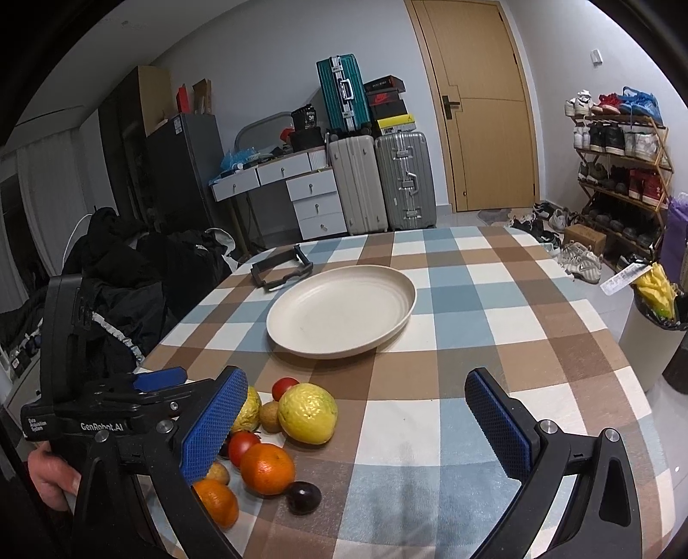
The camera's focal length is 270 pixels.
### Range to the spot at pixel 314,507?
Approximately 5.7 inches

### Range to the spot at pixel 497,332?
Approximately 10.6 inches

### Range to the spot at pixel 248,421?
Approximately 7.9 inches

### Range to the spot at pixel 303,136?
Approximately 63.3 inches

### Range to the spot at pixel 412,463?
Approximately 6.7 inches

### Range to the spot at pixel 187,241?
Approximately 35.3 inches

